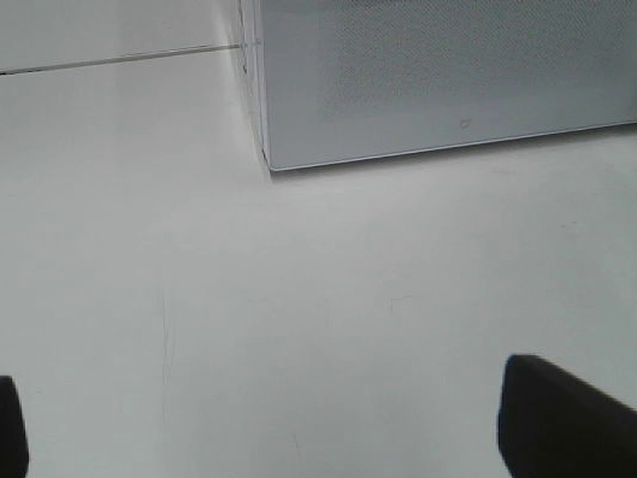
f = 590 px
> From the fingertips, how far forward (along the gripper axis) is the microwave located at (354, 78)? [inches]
14.7
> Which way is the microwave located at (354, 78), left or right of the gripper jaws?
right
